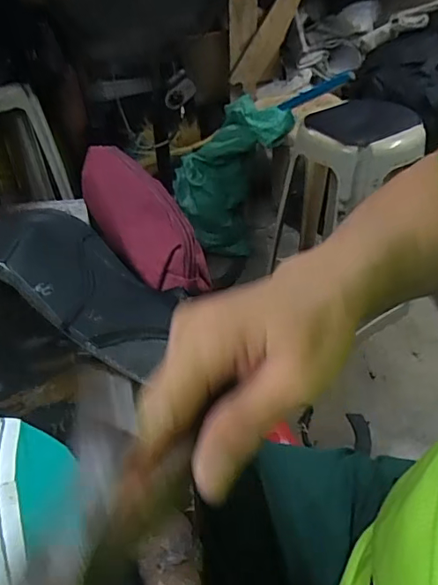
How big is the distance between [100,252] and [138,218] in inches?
2.26

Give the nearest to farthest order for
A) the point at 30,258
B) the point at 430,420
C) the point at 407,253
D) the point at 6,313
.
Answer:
the point at 407,253
the point at 30,258
the point at 6,313
the point at 430,420

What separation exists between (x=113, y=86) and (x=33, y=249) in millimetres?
1873

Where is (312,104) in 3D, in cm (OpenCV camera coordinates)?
(25.6, -51.2, 144.9)

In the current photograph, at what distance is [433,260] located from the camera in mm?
319

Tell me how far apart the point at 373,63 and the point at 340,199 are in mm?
642

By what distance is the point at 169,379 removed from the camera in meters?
0.20

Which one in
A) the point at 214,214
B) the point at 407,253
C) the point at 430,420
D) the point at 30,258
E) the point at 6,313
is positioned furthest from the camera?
the point at 214,214

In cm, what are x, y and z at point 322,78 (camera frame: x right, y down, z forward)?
(34.0, -70.2, 174.8)

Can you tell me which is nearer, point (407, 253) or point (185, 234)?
point (407, 253)

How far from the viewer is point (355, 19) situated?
170.1 cm

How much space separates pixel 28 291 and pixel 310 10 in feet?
5.14

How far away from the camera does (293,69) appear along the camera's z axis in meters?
1.75

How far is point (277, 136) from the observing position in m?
1.38

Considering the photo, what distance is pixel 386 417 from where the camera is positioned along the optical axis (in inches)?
48.13

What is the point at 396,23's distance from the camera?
152.4cm

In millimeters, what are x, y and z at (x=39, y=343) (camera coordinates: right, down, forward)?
(-155, 44, 434)

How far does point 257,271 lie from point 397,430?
75.1cm

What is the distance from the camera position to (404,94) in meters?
1.47

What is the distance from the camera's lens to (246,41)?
171.8 centimetres

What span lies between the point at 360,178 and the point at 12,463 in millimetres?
985

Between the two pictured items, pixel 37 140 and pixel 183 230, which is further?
pixel 37 140
